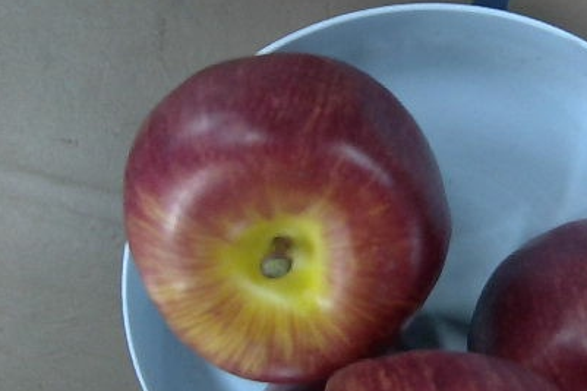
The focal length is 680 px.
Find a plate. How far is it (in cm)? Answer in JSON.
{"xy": [546, 133], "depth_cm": 20.2}
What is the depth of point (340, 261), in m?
0.146
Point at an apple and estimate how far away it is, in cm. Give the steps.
Location: (286, 211)
Opposite edges: (142, 278), (429, 147)
Span in pixels = sqrt((429 - 142)^2 + (278 - 147)^2) = 315 px
True span ≈ 7.0 cm
Distance = focal length * true span / span in pixels = 680 * 7.0 / 315 = 15.1 cm
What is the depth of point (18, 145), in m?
0.215
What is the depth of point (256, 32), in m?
0.203
